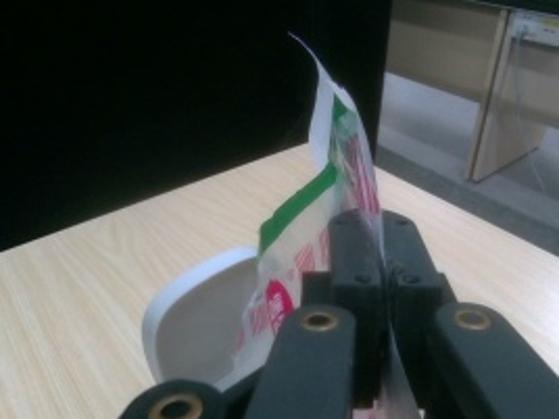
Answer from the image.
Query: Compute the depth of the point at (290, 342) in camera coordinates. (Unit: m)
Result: About 0.064 m
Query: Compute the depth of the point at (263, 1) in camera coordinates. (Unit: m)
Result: About 1.010 m
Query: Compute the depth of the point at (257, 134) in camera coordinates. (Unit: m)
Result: About 1.155 m
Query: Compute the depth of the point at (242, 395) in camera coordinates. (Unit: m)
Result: About 0.065 m
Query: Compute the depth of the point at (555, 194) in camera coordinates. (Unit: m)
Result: About 1.781 m
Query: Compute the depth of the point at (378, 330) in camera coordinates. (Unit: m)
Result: About 0.078 m
